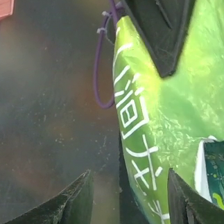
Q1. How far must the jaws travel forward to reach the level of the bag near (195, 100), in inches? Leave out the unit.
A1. 2.8

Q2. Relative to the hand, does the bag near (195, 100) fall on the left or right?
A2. right

